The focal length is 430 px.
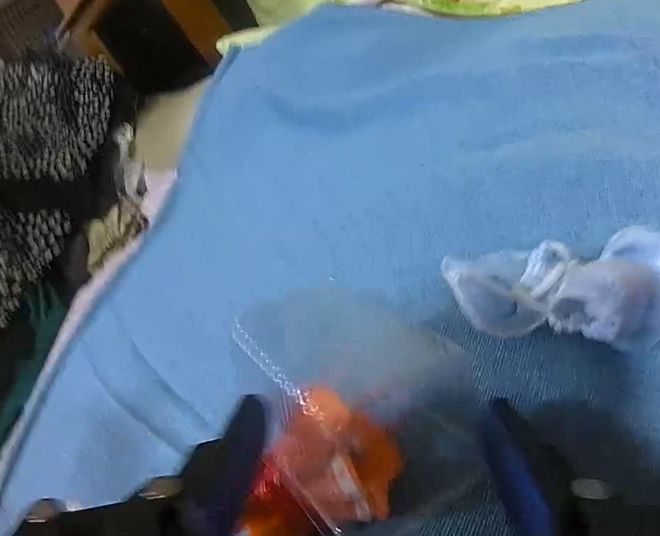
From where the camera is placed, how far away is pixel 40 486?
273 millimetres

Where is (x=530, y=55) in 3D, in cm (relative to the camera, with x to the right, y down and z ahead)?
(14.6, -16.3, 27.3)

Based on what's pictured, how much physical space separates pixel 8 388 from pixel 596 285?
0.56m

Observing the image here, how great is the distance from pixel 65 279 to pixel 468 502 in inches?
23.90

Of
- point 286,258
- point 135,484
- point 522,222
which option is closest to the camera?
point 522,222

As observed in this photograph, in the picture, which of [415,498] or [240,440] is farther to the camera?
[415,498]

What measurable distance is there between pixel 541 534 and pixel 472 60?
34.1 centimetres

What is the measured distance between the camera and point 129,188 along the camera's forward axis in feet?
2.09

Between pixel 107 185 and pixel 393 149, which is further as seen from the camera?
pixel 107 185

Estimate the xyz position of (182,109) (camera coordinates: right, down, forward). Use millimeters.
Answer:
(-268, -284, 711)

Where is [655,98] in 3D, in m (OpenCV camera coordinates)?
(0.169, -0.093, 0.169)

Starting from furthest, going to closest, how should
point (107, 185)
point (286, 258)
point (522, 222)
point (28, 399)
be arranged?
1. point (107, 185)
2. point (28, 399)
3. point (286, 258)
4. point (522, 222)

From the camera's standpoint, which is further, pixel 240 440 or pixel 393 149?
pixel 393 149

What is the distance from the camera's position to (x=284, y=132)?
414mm

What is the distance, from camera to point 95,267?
0.57 metres

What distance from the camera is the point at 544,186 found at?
0.18 meters

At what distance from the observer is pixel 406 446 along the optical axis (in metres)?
0.13

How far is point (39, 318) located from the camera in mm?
467

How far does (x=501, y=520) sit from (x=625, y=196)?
0.13 meters

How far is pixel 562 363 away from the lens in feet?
0.40

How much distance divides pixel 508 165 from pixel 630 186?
6.7cm

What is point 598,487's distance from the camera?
6.7cm

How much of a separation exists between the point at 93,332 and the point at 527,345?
15.90 inches
